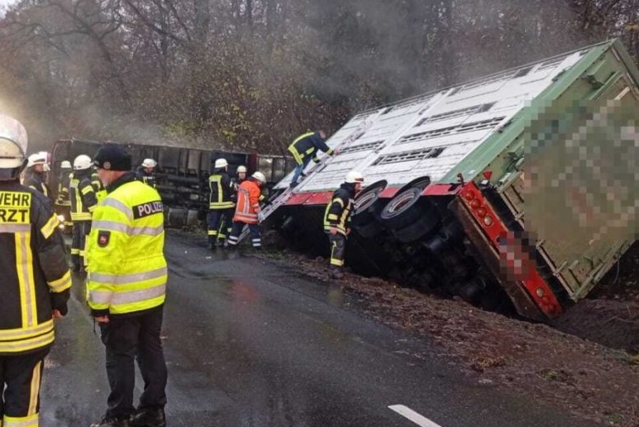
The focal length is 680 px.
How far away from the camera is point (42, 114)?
3457cm

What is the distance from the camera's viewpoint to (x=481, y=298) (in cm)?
844

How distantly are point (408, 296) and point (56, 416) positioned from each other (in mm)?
5126

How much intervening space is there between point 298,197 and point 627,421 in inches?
308

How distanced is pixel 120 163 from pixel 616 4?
11.0 meters

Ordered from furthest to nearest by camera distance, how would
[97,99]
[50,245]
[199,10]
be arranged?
1. [97,99]
2. [199,10]
3. [50,245]

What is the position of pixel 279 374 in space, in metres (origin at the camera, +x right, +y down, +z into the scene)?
(-0.31, 1.27, 5.31)

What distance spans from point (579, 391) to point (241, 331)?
308 centimetres

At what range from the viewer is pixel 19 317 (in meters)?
3.29

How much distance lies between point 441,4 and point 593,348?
12283 millimetres

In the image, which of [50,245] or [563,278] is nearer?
[50,245]

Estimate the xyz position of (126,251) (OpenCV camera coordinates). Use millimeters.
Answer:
(-1094, 215, 3815)

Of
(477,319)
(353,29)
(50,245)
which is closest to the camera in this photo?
(50,245)

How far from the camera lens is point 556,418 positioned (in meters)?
4.58

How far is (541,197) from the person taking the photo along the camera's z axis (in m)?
7.56

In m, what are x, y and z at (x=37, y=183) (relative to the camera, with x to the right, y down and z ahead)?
(-3.37, -0.36, 8.07)

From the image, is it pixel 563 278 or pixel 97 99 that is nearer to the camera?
pixel 563 278

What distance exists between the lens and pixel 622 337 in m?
7.37

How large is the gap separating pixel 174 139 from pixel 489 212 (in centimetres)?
1701

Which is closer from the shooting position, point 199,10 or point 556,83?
point 556,83

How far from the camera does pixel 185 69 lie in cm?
2368

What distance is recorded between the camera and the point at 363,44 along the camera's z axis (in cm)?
1850

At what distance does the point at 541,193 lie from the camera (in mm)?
7551
